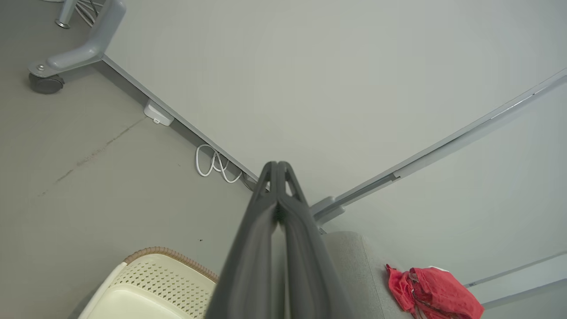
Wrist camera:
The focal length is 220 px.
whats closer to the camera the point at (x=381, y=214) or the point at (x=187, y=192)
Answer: The point at (x=187, y=192).
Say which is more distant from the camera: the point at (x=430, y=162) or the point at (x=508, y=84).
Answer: The point at (x=430, y=162).
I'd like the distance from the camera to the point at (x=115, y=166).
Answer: ~549 millimeters.
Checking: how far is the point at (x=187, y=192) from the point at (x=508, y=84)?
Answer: ~1039 millimeters.
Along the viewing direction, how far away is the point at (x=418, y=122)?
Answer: ~712 millimeters.
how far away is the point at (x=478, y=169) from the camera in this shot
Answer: ~805 millimeters.
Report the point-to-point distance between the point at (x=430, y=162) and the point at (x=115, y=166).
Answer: ~1017 millimeters.
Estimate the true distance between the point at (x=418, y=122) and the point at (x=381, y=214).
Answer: ~461 millimeters.
